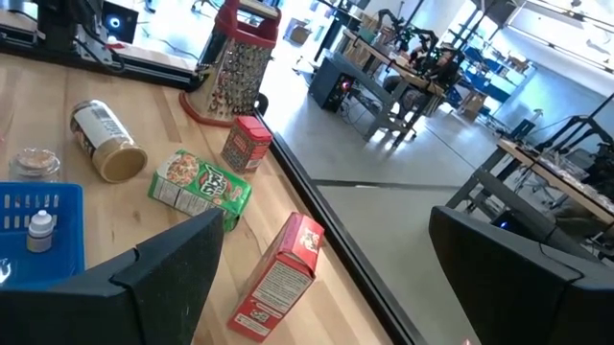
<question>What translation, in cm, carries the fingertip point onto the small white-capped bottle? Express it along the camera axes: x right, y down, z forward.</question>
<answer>(-25.4, 2.8, 17.6)</answer>
